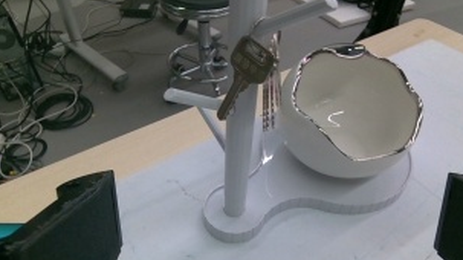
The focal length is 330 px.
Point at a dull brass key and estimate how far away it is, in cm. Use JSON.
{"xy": [248, 69], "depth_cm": 18.2}
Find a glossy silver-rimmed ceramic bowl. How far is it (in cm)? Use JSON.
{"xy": [349, 113], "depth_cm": 36.7}
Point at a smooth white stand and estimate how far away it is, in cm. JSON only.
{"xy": [242, 121], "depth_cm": 22.4}
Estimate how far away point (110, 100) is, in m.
1.454
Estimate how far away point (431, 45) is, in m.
0.580
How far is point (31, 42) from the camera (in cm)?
161.6
